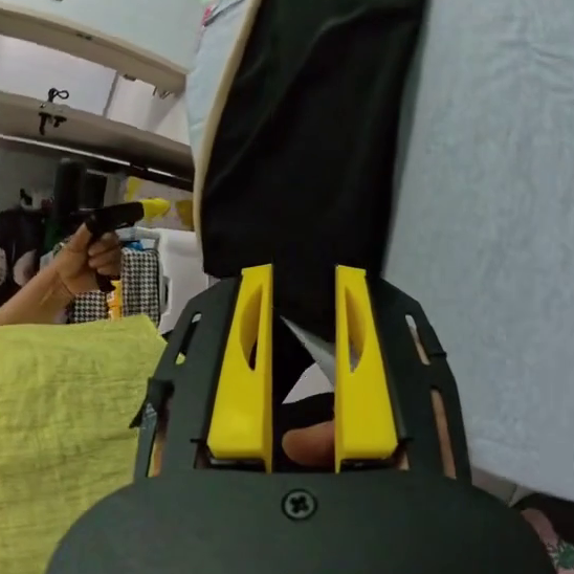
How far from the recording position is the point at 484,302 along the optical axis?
0.671ft

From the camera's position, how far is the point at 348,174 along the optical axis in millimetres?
270

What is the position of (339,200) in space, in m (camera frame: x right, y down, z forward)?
(0.051, -0.085, 0.276)

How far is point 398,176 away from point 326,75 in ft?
0.496

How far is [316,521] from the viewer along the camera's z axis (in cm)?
4.3

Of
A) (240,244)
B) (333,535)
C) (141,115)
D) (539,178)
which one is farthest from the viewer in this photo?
(141,115)

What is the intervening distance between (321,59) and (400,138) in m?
0.147

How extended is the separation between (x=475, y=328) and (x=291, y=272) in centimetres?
19.5

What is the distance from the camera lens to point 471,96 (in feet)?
0.660

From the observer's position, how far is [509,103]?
18.0 cm

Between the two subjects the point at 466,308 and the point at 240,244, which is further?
the point at 240,244

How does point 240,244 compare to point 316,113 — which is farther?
point 240,244

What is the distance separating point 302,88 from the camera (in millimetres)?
300

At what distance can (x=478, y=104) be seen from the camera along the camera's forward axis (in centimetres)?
19.8

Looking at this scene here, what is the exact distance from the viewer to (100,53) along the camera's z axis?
6.028ft

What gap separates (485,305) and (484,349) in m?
0.037

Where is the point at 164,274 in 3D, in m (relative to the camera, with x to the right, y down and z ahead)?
(-0.595, -0.058, 1.361)

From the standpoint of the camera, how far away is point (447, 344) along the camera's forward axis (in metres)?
0.225

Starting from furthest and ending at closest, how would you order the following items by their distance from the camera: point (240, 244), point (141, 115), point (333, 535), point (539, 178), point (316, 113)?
1. point (141, 115)
2. point (240, 244)
3. point (316, 113)
4. point (539, 178)
5. point (333, 535)

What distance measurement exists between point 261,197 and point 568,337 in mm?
346

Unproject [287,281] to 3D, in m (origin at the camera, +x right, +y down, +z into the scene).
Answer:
(0.000, -0.007, 0.328)

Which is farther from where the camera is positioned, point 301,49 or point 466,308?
point 301,49

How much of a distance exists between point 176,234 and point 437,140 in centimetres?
136.2
